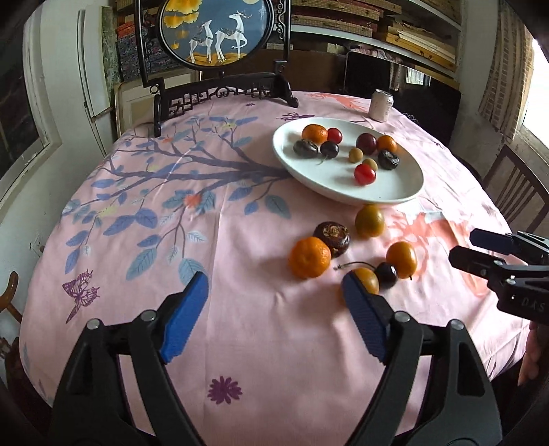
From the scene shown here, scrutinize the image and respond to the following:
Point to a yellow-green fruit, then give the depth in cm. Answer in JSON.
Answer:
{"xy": [370, 221], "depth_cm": 21.5}

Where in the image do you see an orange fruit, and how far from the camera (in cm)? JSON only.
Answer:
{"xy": [401, 258], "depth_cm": 18.0}

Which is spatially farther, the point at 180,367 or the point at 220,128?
the point at 220,128

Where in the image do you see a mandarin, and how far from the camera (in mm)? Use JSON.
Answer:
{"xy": [308, 257], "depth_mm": 182}

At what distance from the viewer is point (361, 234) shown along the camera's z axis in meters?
0.227

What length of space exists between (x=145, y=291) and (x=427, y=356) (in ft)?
0.937

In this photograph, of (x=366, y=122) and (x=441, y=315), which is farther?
(x=366, y=122)

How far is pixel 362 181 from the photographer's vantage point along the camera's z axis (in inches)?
10.98

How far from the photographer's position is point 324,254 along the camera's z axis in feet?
0.603

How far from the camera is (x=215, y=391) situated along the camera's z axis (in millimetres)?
118

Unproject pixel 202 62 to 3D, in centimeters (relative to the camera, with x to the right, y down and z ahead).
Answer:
(-18.0, -38.8, 40.0)

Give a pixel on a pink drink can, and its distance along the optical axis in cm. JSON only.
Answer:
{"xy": [381, 105], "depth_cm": 47.9}

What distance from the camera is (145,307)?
16.1 centimetres

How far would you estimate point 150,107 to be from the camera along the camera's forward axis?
103.9 centimetres

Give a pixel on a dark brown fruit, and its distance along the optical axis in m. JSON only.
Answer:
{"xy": [334, 238], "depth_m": 0.208}

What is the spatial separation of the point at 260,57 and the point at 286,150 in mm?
1030

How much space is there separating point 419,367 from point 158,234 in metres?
0.314

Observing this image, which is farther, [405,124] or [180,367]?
[405,124]

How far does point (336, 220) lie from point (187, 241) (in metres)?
0.175

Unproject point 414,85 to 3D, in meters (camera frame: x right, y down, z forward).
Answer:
(1.656, -1.566, 1.719)

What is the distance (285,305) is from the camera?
0.580ft

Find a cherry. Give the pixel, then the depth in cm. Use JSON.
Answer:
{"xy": [386, 274], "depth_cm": 17.2}

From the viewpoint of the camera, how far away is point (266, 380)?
0.129 meters
